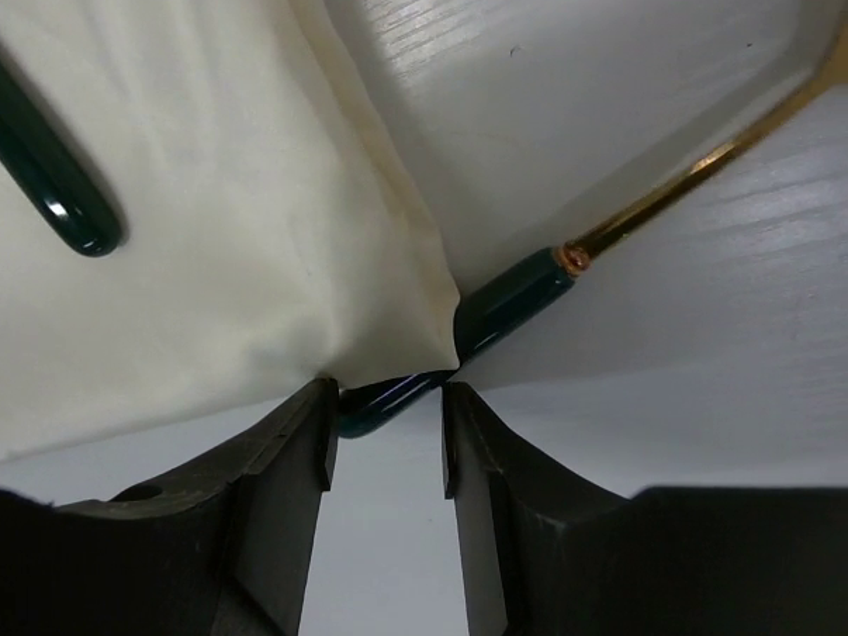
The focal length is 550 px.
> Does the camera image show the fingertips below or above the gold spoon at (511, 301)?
below
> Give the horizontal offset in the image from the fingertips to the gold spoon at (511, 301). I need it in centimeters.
3 cm to the right
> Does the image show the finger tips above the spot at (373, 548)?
yes
